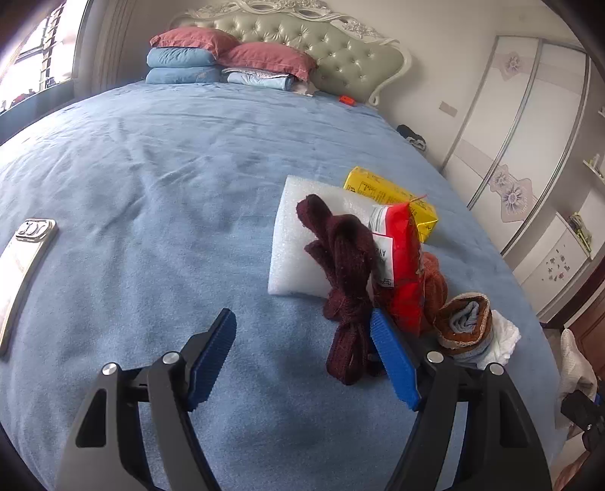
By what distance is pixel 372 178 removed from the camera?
26.5 centimetres

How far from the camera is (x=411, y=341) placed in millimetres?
81

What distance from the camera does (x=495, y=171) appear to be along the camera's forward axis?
1.262m

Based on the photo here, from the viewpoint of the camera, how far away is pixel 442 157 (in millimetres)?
1911

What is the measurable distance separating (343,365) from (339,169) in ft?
1.068

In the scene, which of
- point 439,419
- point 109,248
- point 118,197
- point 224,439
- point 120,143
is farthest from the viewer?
point 120,143

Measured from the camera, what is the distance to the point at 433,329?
147 millimetres

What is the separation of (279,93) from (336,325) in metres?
1.252

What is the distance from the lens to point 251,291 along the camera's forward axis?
157 millimetres

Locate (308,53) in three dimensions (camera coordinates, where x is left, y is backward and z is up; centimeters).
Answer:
(-4.1, -136.2, 151.1)

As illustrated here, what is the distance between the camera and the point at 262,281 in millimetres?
167

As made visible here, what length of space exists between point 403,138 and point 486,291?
3.016 ft

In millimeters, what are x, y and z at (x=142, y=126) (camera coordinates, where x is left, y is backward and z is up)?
(344, -366, 260)

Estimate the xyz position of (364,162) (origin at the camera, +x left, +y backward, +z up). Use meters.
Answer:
(-0.126, -0.446, 0.170)

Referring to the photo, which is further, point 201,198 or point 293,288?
point 201,198

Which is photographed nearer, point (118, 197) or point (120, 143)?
point (118, 197)

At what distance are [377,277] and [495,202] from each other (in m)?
1.839

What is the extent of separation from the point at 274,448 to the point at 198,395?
0.204 feet

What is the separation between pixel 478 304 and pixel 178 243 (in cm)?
24.2

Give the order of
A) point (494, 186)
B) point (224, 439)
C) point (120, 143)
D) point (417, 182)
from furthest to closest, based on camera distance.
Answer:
1. point (494, 186)
2. point (417, 182)
3. point (120, 143)
4. point (224, 439)

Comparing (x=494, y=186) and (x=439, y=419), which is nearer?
(x=439, y=419)

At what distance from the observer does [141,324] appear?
115 millimetres

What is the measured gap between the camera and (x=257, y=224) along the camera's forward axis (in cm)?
21.3
